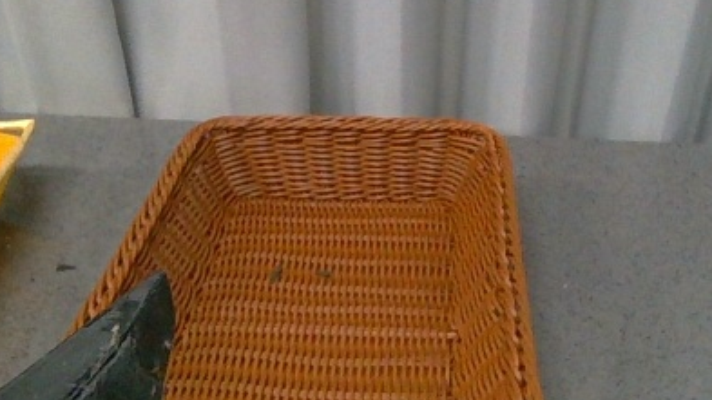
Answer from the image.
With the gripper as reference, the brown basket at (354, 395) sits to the left.
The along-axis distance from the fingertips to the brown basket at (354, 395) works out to 20.3cm.
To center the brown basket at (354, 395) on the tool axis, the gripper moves 3.4cm left and 26.8cm down.
